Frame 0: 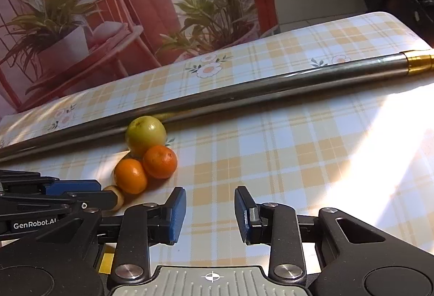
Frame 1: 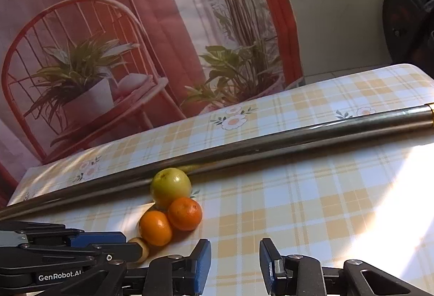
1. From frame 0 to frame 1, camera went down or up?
Up.
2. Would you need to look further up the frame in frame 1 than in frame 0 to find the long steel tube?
No.
